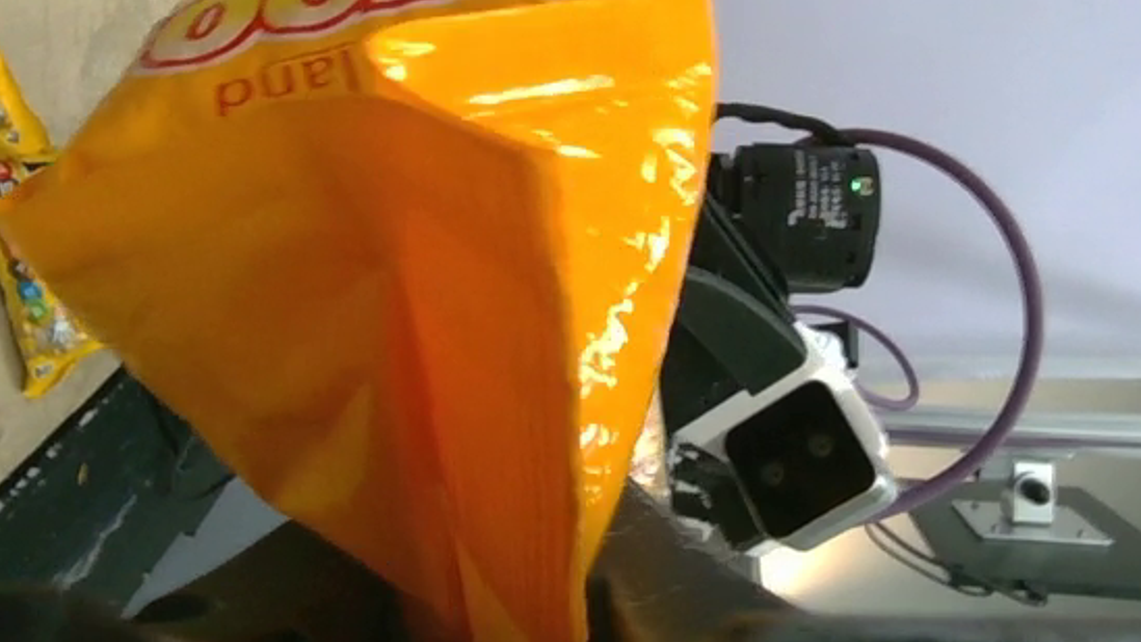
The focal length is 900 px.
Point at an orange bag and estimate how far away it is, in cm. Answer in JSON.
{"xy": [356, 219], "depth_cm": 7.4}
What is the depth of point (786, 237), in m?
0.34
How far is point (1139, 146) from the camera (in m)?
0.79
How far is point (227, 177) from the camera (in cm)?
7.6
